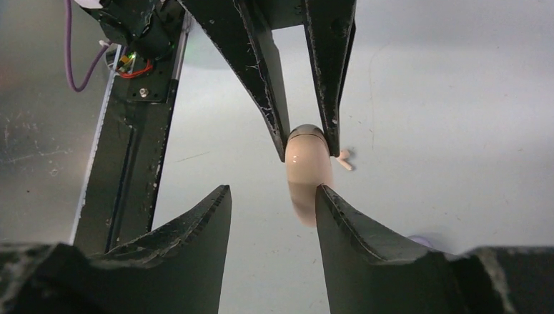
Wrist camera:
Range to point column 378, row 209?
40.6 centimetres.
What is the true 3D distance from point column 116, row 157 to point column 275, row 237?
28.4 centimetres.
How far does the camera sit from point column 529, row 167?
38.6 centimetres.
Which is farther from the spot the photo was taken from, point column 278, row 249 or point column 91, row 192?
Point column 91, row 192.
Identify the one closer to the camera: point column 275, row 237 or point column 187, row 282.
Point column 187, row 282.
